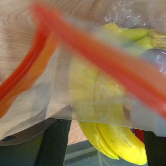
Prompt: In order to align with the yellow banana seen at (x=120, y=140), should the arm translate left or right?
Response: Right, no doubt.

